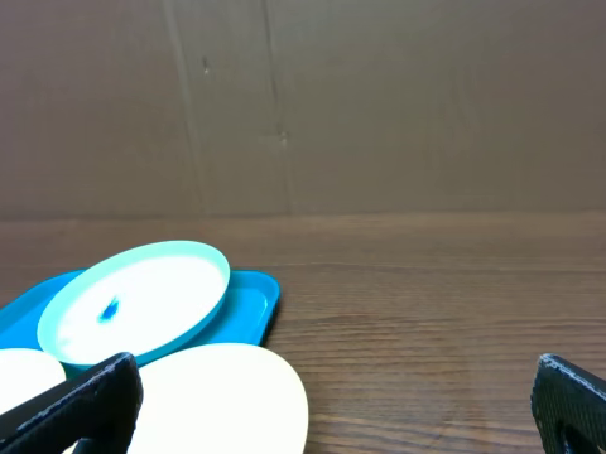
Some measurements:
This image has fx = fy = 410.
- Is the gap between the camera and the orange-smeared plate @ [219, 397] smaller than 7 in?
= No
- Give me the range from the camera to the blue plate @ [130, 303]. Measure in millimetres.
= 461
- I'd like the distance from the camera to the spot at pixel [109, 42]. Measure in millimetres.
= 611
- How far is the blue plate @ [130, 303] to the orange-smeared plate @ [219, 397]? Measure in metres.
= 0.193
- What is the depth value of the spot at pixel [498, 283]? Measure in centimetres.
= 42.6
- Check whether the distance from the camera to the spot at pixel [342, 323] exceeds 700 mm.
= No
